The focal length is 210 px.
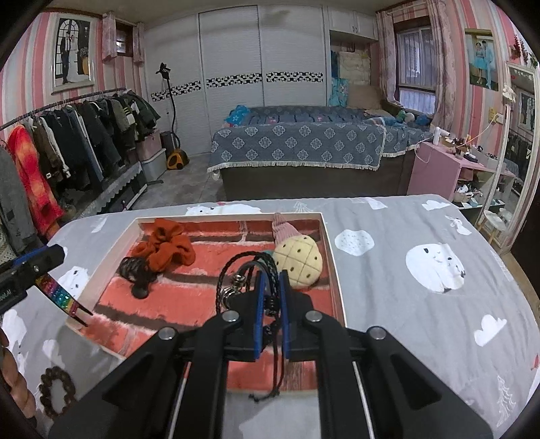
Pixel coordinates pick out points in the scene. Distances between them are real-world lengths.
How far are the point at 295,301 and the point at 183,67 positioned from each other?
12.032ft

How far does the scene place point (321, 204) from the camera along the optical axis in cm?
38.1

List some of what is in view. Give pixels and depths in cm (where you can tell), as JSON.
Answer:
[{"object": "brick-print tray", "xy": [329, 250], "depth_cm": 24.4}, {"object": "black braided bracelet", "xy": [246, 270]}]

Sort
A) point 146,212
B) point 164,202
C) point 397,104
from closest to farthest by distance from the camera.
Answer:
point 146,212 < point 164,202 < point 397,104

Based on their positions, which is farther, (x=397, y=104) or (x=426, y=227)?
(x=397, y=104)

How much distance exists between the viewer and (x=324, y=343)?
0.192 feet

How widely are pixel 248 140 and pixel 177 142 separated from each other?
210.1 cm

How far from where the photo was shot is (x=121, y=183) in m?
1.76

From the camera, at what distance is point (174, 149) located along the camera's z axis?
9.235 feet

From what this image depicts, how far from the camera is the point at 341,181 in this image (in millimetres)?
1547

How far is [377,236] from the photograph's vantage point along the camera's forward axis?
0.29m

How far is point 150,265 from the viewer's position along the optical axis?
244 mm

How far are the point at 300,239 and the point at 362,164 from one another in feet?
4.84

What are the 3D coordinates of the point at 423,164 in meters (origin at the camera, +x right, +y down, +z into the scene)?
(1.278, -0.476, 1.343)

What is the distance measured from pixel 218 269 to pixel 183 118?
11.369ft

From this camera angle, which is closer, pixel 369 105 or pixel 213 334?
pixel 213 334

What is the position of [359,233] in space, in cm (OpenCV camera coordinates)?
(13.7, 1.9, 30.1)

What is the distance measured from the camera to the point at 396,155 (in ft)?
4.67
